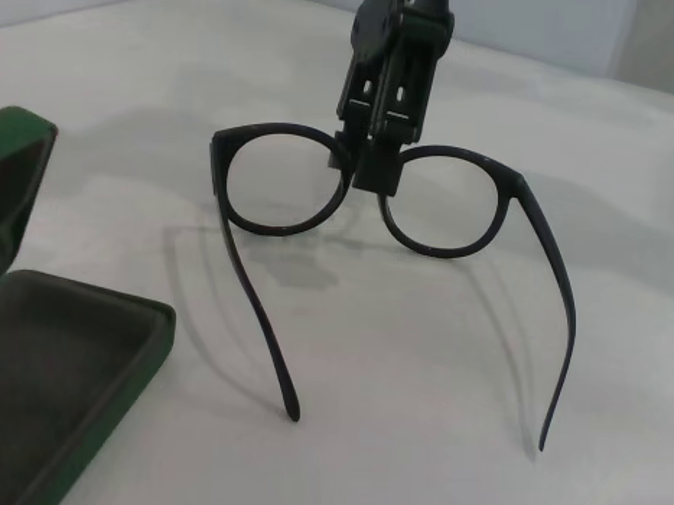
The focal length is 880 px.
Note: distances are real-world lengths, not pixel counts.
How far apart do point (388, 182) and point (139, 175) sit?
0.141 m

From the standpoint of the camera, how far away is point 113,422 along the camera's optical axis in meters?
0.271

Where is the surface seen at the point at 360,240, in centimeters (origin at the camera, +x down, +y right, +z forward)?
(-0.6, 1.1, 42.9)

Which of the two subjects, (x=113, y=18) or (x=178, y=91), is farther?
(x=113, y=18)

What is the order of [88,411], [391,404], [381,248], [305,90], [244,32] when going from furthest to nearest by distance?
1. [244,32]
2. [305,90]
3. [381,248]
4. [391,404]
5. [88,411]

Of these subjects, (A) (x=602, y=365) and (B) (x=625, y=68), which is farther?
(B) (x=625, y=68)

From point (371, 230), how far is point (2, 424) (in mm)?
224

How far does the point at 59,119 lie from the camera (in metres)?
0.492

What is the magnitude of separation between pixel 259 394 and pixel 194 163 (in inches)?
7.80

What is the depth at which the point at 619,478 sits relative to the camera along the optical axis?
0.301m

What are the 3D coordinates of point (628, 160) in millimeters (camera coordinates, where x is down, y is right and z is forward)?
(-64, 202, 609)

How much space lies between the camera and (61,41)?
61.3 centimetres

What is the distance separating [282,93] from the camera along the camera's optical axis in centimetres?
61.0

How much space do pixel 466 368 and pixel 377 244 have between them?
0.101 m

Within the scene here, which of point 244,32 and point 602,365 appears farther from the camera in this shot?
point 244,32

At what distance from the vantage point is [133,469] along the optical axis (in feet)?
0.875

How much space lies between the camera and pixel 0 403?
0.873ft

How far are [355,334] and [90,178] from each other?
0.549 ft

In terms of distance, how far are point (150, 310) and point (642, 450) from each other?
183mm

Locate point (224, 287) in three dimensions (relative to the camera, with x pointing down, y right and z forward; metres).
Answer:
(0.015, -0.047, 0.367)

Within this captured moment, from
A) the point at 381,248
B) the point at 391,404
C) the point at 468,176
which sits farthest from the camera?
the point at 468,176

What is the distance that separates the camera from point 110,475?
10.37 inches

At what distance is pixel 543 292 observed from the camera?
414 mm
